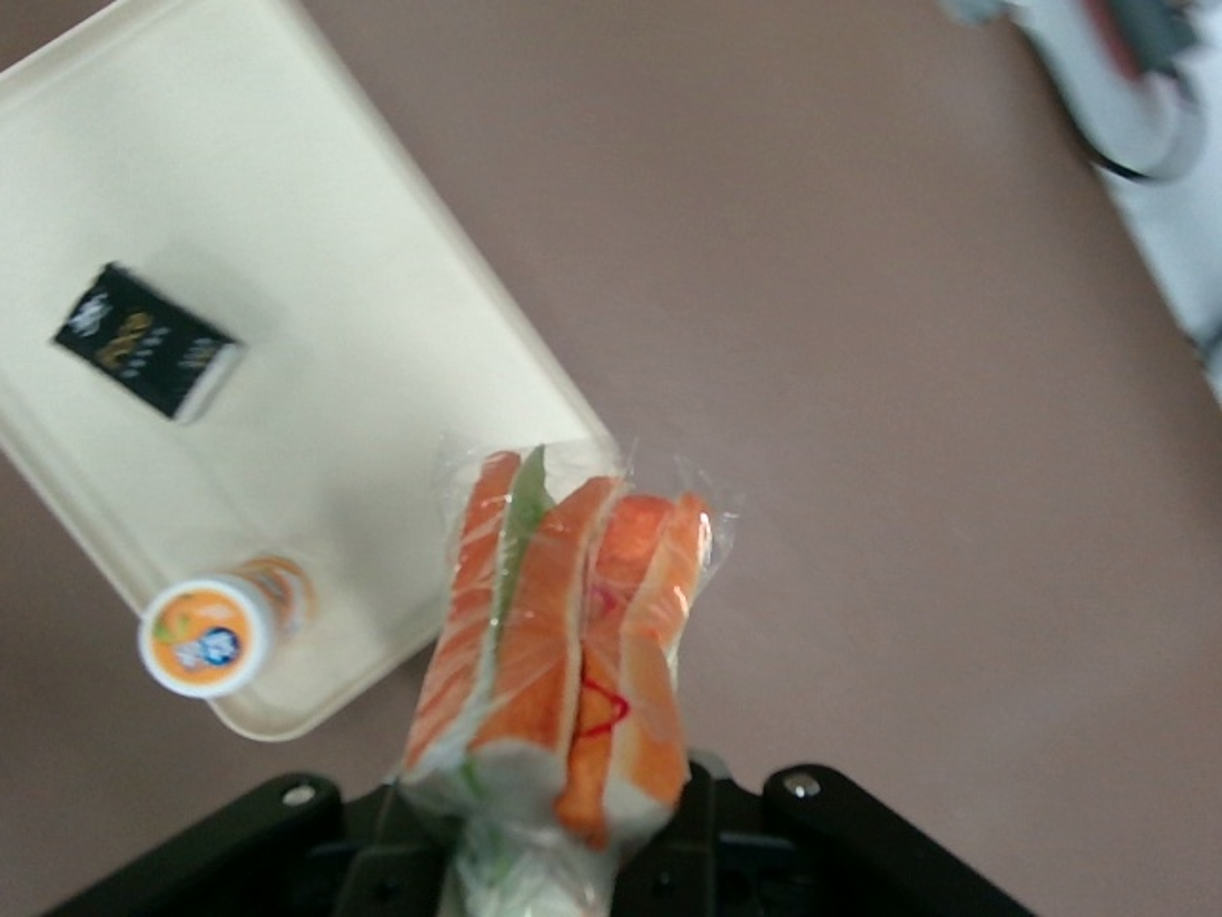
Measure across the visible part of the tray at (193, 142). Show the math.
Real size ≈ 27.3 cm
Edge pixels: (35, 488), (436, 199)
Size in the image = √((436 − 35)² + (488 − 199)²) = 494 px
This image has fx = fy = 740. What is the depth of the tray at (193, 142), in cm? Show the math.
Depth = focal length × real size / size in the image = 740 × 27.3 / 494 = 40.9 cm
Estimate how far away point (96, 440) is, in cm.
40.4
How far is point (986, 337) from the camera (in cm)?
45.9
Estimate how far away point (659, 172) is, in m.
0.436
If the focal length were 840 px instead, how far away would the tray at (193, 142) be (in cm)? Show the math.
Depth = focal length × real size / size in the image = 840 × 27.3 / 494 = 46.4 cm
